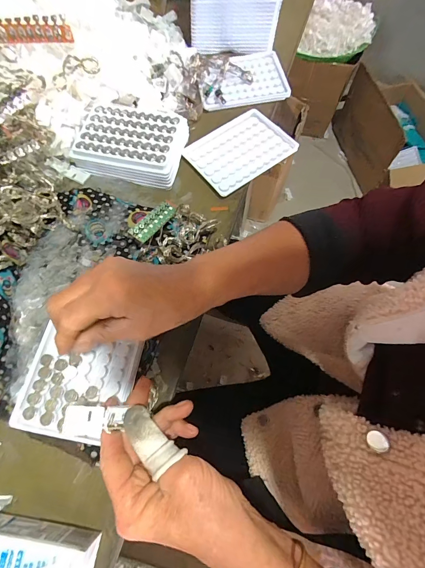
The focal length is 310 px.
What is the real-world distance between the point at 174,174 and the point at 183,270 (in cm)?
16.8

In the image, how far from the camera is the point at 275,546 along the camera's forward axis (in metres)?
0.222

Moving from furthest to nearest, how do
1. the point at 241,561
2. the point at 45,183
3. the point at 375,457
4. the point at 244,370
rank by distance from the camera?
the point at 244,370 > the point at 45,183 > the point at 375,457 > the point at 241,561

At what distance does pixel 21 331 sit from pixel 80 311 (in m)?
0.142

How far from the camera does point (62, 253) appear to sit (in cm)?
35.3

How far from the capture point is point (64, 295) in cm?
24.2

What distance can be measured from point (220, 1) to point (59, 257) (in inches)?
16.51

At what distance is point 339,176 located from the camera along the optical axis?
123.3cm

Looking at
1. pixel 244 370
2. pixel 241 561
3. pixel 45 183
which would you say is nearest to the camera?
pixel 241 561

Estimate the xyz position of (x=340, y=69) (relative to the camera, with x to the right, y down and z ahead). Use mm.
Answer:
(443, -746, 1053)

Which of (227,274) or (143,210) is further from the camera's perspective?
(143,210)

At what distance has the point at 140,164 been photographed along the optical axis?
36.8cm

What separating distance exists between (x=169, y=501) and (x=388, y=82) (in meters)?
1.841

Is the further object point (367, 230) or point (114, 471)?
point (367, 230)

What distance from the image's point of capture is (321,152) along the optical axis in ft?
4.152

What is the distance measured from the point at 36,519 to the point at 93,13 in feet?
2.020

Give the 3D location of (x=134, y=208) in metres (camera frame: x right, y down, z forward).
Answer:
(-0.098, -0.094, 0.379)

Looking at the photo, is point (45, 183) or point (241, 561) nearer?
point (241, 561)

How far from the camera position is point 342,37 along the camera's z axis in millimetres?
1030

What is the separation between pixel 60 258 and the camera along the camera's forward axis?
1.153 ft

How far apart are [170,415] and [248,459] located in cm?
20.9

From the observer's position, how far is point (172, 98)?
0.432 m

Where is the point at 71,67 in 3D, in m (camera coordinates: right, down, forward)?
(-0.182, -0.278, 0.385)
